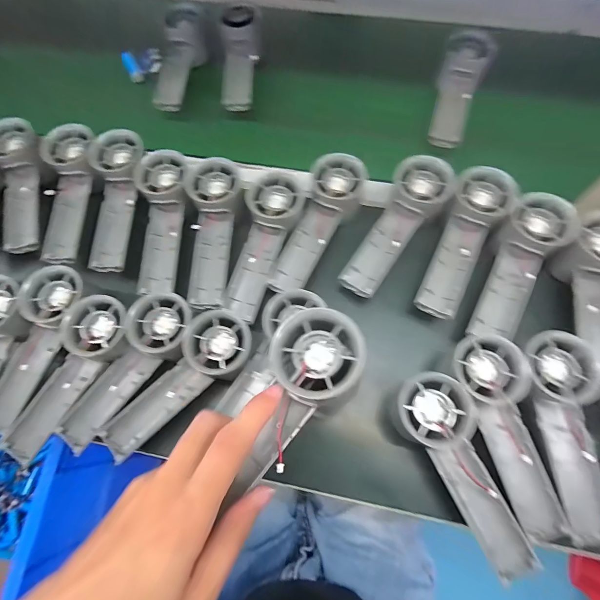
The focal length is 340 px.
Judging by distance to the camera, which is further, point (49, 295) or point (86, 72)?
point (86, 72)

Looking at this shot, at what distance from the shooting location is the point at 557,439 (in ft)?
0.96

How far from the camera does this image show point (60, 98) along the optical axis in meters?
0.74

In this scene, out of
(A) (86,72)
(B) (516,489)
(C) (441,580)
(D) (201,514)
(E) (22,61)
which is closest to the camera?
(D) (201,514)

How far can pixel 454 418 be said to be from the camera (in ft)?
0.91

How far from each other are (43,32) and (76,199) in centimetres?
57.7

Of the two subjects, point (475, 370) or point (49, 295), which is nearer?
point (475, 370)

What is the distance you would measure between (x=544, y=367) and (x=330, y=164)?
10.72 inches

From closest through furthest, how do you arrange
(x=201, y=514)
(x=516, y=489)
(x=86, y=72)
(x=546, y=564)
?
1. (x=201, y=514)
2. (x=516, y=489)
3. (x=86, y=72)
4. (x=546, y=564)

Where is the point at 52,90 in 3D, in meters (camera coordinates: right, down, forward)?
(-0.519, -0.439, 0.717)

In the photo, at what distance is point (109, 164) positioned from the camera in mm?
376

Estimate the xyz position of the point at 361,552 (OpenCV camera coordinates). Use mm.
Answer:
(69, 283, 383)

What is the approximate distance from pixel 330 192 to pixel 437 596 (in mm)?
1248

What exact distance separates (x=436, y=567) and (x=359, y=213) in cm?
117.8

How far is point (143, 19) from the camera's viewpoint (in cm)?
88.5

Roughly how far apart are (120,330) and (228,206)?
16.2cm

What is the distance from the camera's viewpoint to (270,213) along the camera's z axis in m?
0.35

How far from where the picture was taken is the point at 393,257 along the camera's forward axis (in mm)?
343

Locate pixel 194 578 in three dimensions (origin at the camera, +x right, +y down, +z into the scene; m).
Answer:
(-0.053, 0.140, 0.171)

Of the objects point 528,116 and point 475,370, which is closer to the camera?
point 475,370

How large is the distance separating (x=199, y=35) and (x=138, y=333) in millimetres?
421

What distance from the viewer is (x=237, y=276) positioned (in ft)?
1.14

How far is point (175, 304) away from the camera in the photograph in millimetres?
319
